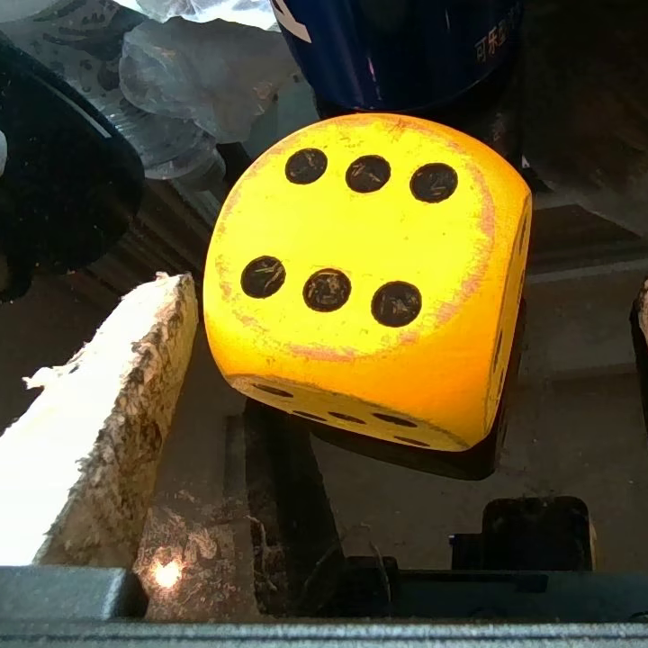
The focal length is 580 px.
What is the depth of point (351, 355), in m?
0.092
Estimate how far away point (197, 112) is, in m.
0.195
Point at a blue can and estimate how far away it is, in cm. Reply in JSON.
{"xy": [401, 49], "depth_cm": 14.3}
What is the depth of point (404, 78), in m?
0.151
